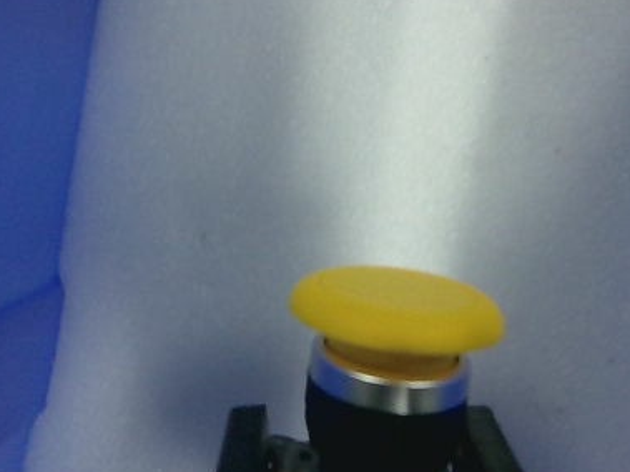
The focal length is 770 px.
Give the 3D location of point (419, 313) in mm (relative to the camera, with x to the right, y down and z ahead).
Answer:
(20, 14, 147)

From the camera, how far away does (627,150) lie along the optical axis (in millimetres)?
186

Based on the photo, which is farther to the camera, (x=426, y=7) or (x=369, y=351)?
(x=426, y=7)

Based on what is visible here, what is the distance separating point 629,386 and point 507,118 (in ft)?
0.233

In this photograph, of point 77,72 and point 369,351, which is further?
point 77,72

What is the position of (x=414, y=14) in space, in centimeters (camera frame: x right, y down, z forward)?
(2.4, -5.4, 18.5)

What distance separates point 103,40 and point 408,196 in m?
0.084

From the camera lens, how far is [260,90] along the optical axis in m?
0.188

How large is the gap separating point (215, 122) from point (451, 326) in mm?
80

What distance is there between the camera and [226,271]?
193mm

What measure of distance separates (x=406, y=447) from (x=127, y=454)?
0.286 ft

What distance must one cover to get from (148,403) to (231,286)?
3.6 cm

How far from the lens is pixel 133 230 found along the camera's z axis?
192mm

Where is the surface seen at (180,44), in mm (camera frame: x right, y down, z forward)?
(-33, -47, 187)

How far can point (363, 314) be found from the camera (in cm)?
14.6

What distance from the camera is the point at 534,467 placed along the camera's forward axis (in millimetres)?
195

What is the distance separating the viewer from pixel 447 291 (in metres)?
0.161

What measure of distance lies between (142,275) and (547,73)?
0.364 ft

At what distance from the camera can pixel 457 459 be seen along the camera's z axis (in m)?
0.150

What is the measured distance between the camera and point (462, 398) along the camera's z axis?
14.4 centimetres
